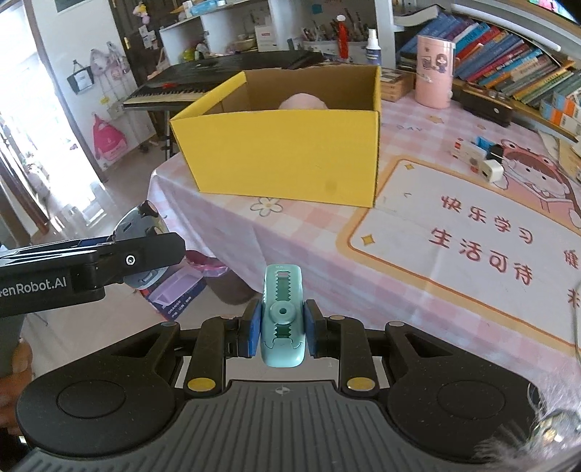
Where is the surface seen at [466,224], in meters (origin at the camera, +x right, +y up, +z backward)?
(0.212, 0.020, -0.258)

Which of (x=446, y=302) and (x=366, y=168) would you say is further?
(x=366, y=168)

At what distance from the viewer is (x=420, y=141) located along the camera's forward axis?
382mm

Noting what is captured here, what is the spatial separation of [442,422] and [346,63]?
0.81m

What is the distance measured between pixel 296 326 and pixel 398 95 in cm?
58.9

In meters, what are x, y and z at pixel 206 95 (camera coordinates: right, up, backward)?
(-0.104, 0.205, -0.331)

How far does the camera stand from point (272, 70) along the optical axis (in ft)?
1.28

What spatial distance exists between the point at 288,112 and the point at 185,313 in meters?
1.06

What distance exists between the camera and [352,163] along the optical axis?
0.847 ft

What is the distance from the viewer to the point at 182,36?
109.4 cm

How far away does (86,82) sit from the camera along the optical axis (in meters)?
1.55

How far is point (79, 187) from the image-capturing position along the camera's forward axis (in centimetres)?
216.9

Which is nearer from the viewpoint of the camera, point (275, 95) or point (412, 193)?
point (412, 193)

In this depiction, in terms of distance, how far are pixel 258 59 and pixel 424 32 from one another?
1.744 feet

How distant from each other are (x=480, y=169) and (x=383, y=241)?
0.704ft

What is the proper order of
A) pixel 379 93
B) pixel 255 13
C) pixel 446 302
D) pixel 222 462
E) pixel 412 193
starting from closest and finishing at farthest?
pixel 222 462, pixel 446 302, pixel 379 93, pixel 412 193, pixel 255 13

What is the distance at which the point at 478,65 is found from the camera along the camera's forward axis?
44.7cm

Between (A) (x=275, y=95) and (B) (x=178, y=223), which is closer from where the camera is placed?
(A) (x=275, y=95)

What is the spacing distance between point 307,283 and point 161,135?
99.72 inches

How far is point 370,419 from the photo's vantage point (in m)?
0.04

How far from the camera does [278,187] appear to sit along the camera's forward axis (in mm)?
316

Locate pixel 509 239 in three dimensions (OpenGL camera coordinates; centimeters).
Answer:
(26.5, 0.3, -23.2)

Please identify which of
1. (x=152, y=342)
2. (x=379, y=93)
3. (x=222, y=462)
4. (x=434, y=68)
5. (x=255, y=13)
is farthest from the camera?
(x=255, y=13)
